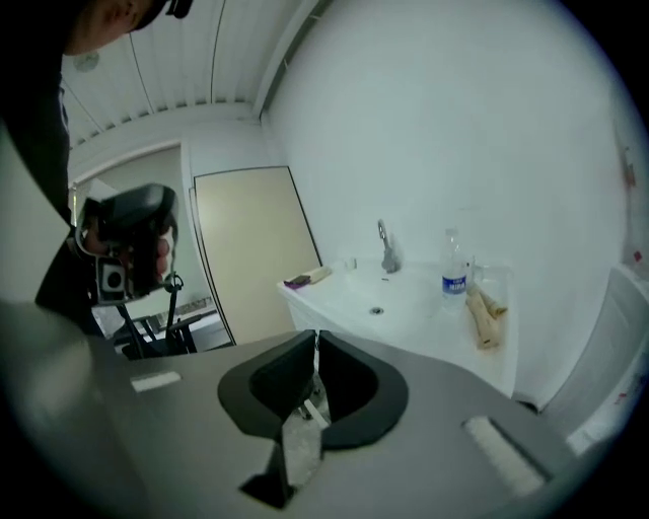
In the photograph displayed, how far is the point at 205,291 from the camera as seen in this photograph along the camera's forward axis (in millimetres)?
1684

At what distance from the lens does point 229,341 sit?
1.565 meters

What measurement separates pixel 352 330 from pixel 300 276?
647mm

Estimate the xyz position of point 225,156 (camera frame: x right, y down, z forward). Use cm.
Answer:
(-111.4, -116.8, 140.4)

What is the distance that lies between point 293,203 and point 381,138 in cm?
97.6

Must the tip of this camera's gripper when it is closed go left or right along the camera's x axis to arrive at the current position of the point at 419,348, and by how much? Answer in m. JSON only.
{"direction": "right", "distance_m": 0.219}

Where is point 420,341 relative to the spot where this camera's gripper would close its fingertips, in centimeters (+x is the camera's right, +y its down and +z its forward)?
(23.2, 13.9, 18.7)

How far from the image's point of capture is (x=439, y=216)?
0.519 metres

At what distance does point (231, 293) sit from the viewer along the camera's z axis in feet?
3.496

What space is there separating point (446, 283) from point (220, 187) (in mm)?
1557

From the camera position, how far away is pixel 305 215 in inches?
56.15

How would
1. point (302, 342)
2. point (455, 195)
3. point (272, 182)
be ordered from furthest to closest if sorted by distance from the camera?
point (272, 182) → point (455, 195) → point (302, 342)

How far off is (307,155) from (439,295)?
1.293 metres

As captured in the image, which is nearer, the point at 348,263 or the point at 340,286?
the point at 340,286

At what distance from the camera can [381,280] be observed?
730 mm

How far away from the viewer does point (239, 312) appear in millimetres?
1073

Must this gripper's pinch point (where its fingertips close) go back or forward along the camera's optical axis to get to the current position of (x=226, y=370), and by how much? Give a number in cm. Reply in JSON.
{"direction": "back", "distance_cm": 5.3}

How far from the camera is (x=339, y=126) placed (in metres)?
0.767

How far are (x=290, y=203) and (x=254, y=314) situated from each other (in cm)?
102.9

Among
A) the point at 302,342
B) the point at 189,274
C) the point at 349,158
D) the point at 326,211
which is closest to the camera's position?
the point at 302,342

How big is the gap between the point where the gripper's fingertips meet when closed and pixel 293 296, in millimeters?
622

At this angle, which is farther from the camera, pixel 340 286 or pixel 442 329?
pixel 340 286

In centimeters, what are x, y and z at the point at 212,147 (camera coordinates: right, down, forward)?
(-128.6, -129.3, 133.2)

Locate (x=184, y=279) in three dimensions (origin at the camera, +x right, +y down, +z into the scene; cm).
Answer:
(-170.5, 26.3, 150.6)

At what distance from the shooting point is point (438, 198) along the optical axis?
19.66 inches

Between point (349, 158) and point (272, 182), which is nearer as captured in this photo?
point (349, 158)

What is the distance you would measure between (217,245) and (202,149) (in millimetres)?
1314
